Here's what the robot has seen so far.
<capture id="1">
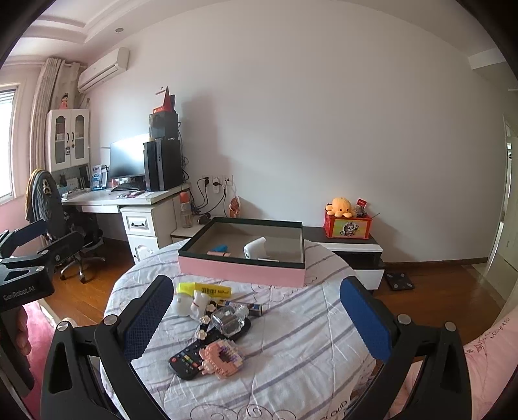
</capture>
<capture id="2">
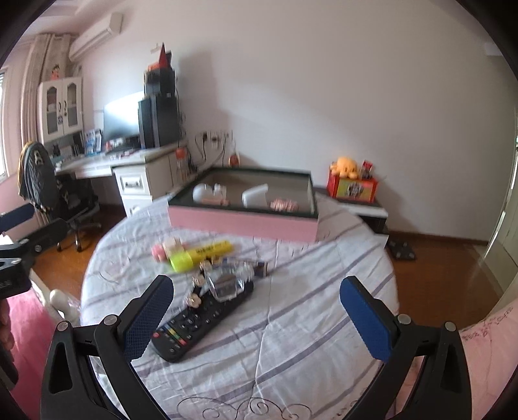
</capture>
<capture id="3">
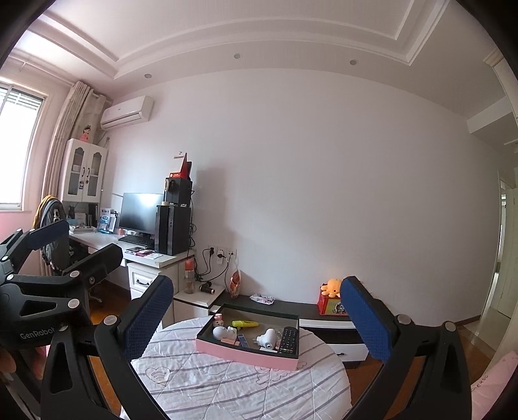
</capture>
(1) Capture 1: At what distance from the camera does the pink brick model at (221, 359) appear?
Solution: 8.4in.
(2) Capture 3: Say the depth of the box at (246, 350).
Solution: 17.1in.
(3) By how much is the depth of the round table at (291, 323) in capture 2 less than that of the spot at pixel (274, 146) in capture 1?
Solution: 46.8in.
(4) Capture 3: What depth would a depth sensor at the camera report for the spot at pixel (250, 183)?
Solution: 63.5in.
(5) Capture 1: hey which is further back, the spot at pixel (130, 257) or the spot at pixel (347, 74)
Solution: The spot at pixel (130, 257).
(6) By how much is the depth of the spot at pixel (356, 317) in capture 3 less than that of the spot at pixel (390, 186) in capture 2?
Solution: 48.6in.
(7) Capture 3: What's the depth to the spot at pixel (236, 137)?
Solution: 64.4in.
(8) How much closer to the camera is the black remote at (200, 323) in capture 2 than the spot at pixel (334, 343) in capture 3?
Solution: 35.9in.
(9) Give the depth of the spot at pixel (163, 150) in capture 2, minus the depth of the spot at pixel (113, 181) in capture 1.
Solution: -21.0in.
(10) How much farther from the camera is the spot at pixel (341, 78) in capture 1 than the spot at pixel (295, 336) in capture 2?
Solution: 36.9in.
